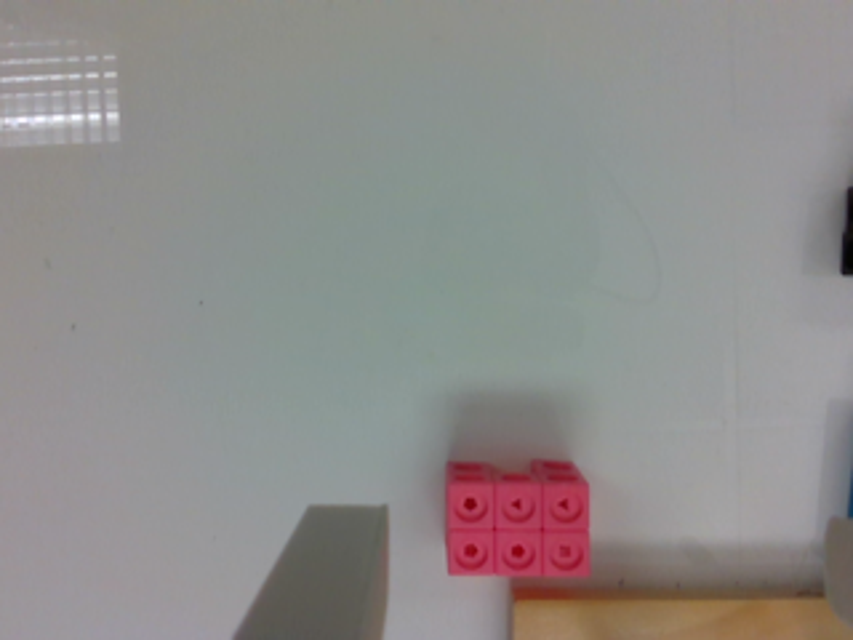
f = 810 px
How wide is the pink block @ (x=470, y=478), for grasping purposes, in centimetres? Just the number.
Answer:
2.0
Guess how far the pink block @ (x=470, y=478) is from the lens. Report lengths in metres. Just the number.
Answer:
0.346
